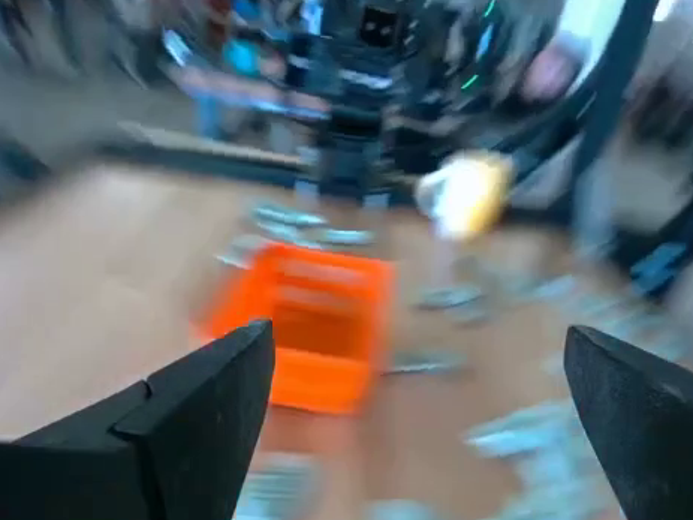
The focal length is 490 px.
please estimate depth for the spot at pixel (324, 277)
about 43.9 cm
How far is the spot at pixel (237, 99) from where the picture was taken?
about 170.0 cm
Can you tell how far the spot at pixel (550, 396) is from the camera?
about 38.6 cm
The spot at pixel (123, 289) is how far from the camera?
about 43.6 cm
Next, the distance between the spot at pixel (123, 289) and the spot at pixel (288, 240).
about 19.4 cm
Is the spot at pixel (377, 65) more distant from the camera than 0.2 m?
yes
